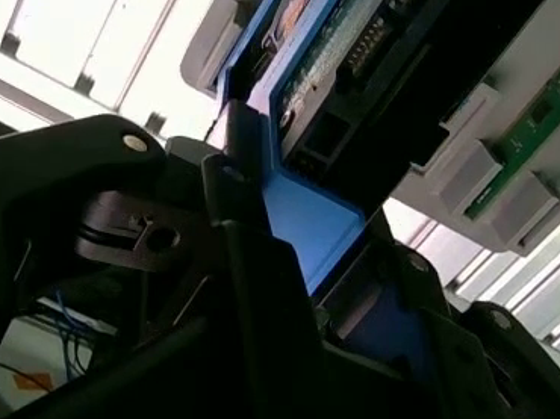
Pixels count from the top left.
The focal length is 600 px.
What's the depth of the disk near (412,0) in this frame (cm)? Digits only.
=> 10.9
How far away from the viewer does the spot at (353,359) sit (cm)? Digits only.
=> 9.1
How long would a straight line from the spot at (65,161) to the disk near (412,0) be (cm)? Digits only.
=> 6.7
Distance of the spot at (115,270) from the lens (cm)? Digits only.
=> 10.8
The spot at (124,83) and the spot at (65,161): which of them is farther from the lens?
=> spot at (124,83)
